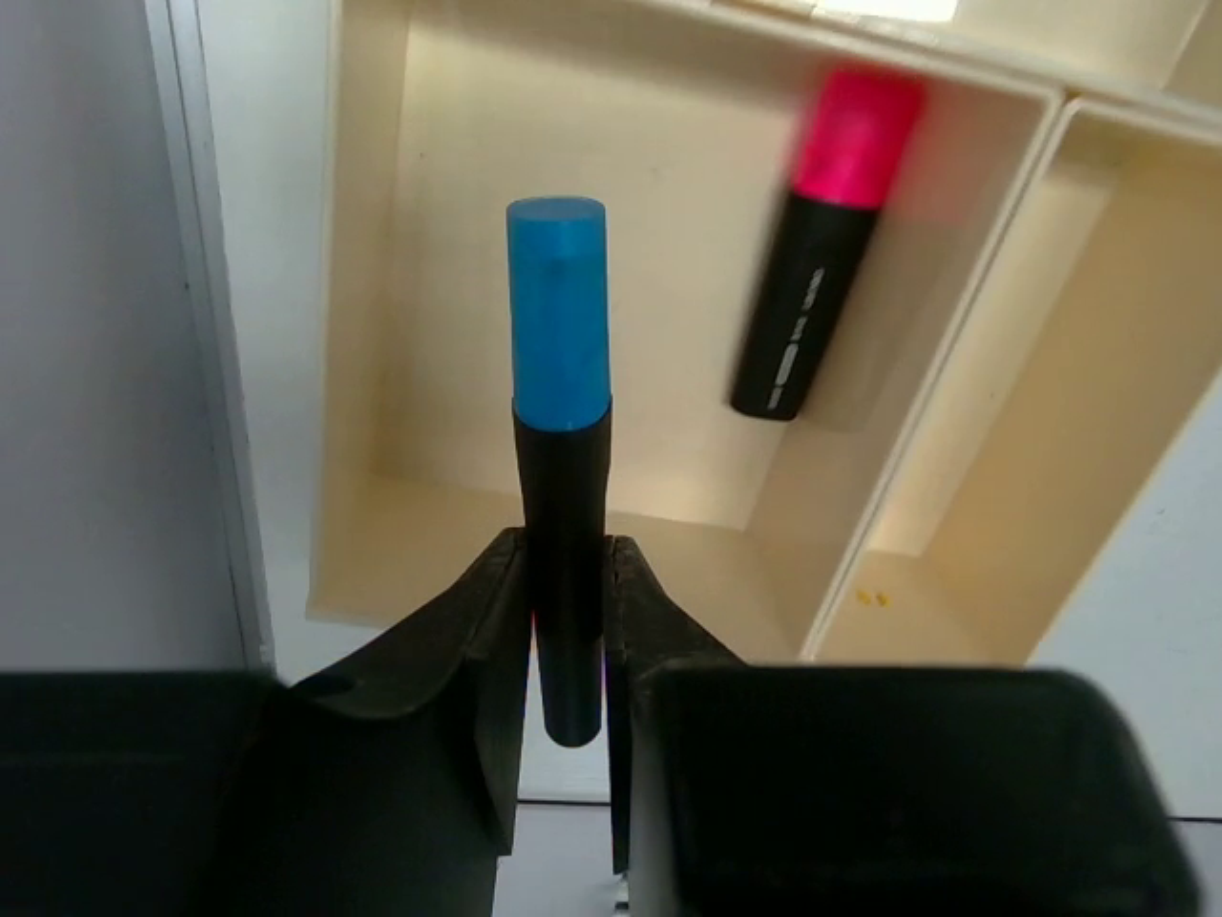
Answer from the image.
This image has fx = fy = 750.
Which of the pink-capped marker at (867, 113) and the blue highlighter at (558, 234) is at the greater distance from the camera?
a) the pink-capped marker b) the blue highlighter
a) the pink-capped marker
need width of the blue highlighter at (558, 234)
1.5 centimeters
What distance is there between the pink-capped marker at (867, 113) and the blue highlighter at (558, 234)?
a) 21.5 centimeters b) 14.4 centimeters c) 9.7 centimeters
b) 14.4 centimeters
